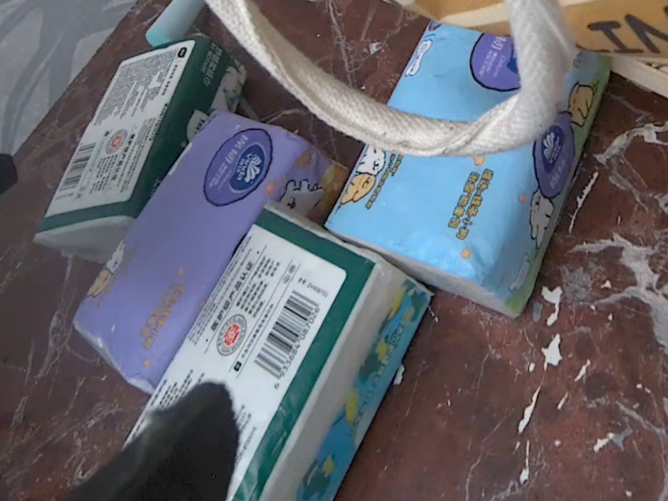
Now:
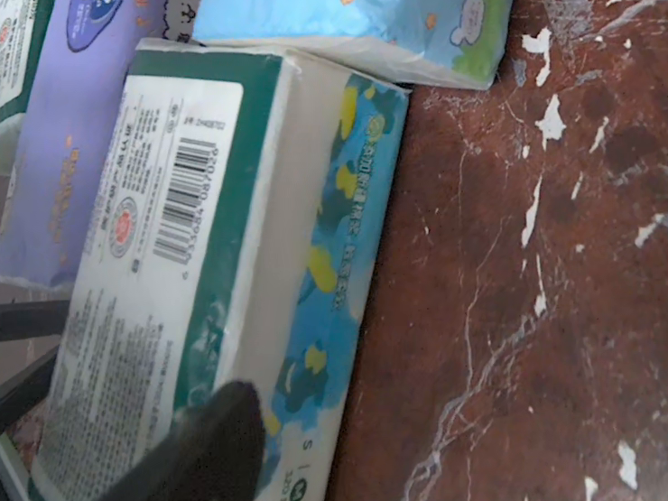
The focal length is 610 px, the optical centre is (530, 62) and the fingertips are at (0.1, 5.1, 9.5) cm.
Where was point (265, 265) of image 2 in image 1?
[325, 395]
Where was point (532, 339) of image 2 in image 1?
[514, 499]
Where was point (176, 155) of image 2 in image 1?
[287, 301]
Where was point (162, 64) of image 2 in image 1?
[286, 231]
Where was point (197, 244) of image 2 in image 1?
[290, 367]
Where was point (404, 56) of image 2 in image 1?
[480, 291]
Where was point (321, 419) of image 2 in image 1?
out of view
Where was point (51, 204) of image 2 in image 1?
[160, 296]
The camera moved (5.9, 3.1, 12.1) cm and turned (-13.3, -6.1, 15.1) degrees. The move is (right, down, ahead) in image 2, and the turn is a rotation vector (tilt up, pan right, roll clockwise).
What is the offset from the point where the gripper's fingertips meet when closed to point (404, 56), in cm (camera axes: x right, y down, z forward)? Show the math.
In image 1: (480, 291)
Lens distortion: small
With the camera's turn undone = (480, 291) rotated by (13.3, 6.1, -15.1) degrees = (586, 138)
Shift in x = 586 - 404 = 182 px
Pixels from centre = 586 - 530 = 56 px
Depth = (focal length * move right - pixels from centre * move ahead) / shift = (610 * 5.9 - 56 * 12.1) / 182 = (3599 - 677.6) / 182 = 2921.4 / 182 = 16.1 cm
Right of the camera = (x - centre x) * depth / focal length = (404 - 530) * 16.1 / 610 = -3.3 cm
Down from the camera = (y - centre y) * depth / focal length = (56 - 62) * 16.1 / 610 = -0.2 cm
Offset = (right, down, depth) - fingertips = (-3.3, -0.2, 16.1) - (0.1, 5.1, 9.5) = (-3.4, -5.3, 6.6) cm
Between the fingers? no
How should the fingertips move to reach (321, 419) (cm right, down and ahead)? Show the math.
In image 1: out of view, so can't triangulate
Depth ~ 18.7 cm
Right of the camera ~ -6.4 cm
Down from the camera ~ 10.2 cm
Offset = (right, down, depth) - fingertips = (-6.4, 10.2, 18.7) - (0.1, 5.1, 9.5) = (-6.5, 5.1, 9.2) cm
Between the fingers? no
